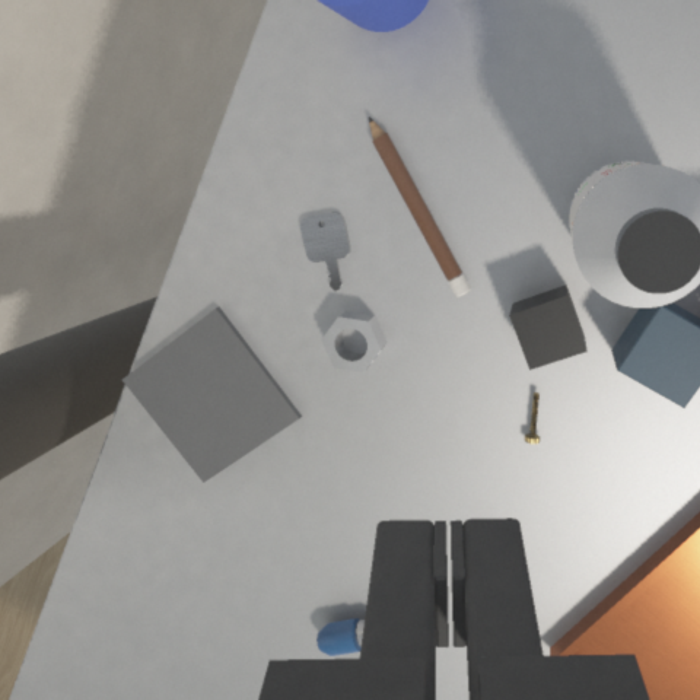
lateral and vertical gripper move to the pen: 1.3 centimetres left / 0.8 centimetres up
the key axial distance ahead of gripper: 30.4 centimetres
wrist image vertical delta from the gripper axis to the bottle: 2.7 centimetres up
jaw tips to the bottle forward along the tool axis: 14.0 centimetres
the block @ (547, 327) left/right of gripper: right
